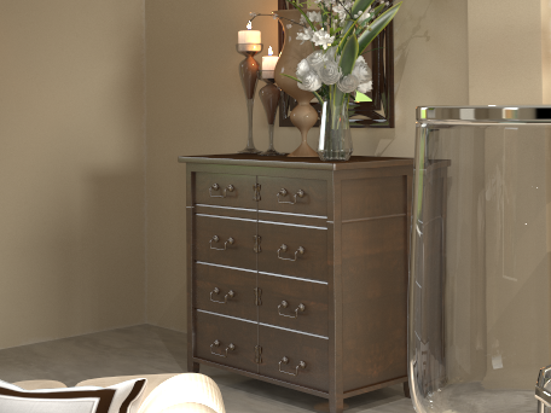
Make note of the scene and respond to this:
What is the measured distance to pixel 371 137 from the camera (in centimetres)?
388

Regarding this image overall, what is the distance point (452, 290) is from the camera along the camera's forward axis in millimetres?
873

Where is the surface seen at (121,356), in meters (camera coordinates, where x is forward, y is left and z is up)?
(4.39, 0.61, -0.59)

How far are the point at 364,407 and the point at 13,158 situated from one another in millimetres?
1863

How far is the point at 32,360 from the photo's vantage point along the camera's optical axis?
171 inches

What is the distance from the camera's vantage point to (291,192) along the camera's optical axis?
357 centimetres

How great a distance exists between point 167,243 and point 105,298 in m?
0.36

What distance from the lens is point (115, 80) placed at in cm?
482

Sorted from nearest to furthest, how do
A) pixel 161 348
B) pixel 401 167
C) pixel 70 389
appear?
pixel 70 389 < pixel 401 167 < pixel 161 348

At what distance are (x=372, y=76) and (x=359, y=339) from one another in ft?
3.06

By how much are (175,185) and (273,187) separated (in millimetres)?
1240

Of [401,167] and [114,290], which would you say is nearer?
[401,167]

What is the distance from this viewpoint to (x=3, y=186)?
450 centimetres

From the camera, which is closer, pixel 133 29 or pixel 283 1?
pixel 283 1

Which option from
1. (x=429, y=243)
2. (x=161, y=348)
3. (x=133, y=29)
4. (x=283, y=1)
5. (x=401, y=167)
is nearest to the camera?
(x=429, y=243)

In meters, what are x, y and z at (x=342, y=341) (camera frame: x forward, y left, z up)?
(3.47, -0.21, -0.42)

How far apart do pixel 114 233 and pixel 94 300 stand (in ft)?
0.99

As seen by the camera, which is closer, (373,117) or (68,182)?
(373,117)

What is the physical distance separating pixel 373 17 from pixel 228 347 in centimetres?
126

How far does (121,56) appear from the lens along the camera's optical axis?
190 inches

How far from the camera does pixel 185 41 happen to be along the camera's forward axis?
468cm

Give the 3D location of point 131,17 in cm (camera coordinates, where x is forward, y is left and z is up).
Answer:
(485, 66, 86)

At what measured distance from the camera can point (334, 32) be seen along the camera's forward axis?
3.47 meters
